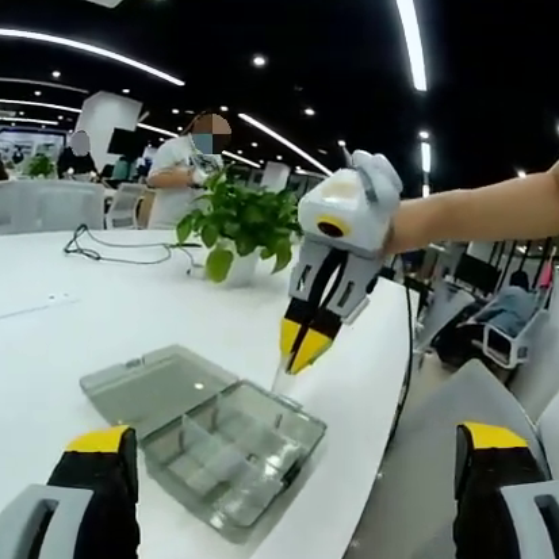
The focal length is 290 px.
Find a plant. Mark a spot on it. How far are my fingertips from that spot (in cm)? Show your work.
Where the fingertips would meet: pixel (301, 438), depth ~ 11.6 cm
Plant: pixel (252, 218), depth ~ 68.2 cm
Forward = object depth - fingertip depth = 68.2 - 11.6 = 56.6 cm
Right of the fingertips ~ -10.4 cm
Down from the fingertips ~ -27.2 cm
Distance = sqrt(forward**2 + right**2 + down**2) = sqrt(56.6**2 + (-10.4)**2 + (-27.2)**2) = 63.7 cm
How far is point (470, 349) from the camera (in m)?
2.324
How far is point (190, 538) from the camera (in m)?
0.163
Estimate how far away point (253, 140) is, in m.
5.336
